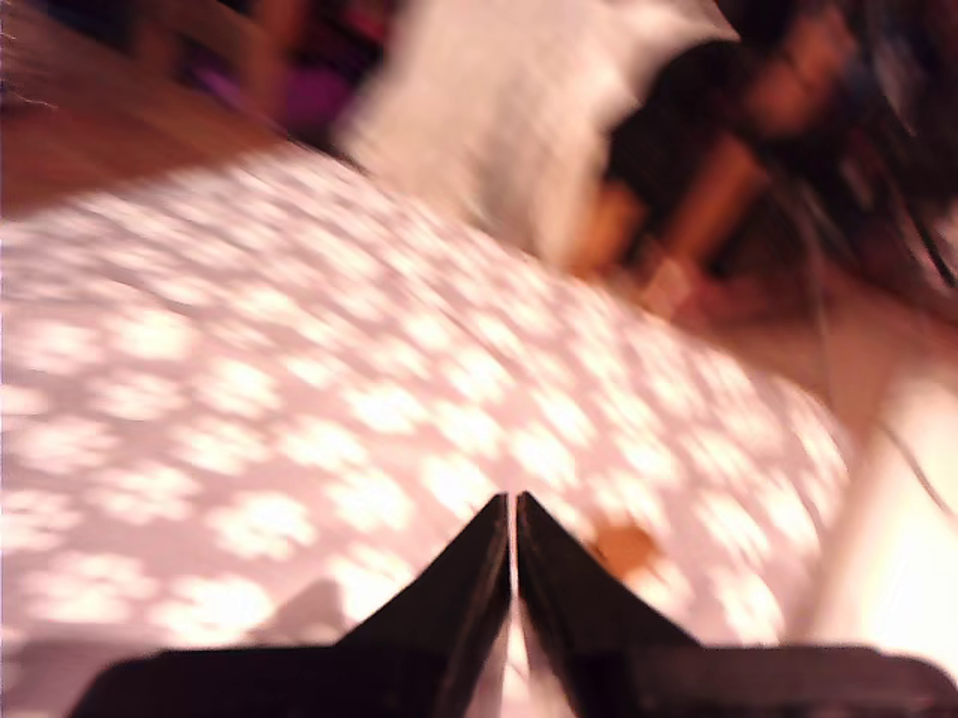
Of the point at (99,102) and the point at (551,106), the point at (551,106) is higher.
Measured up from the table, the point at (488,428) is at 0 mm.
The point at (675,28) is 141 mm above the table.
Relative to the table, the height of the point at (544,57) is 92 mm.
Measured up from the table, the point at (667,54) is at 122 mm.
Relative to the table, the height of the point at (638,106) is 81 mm.
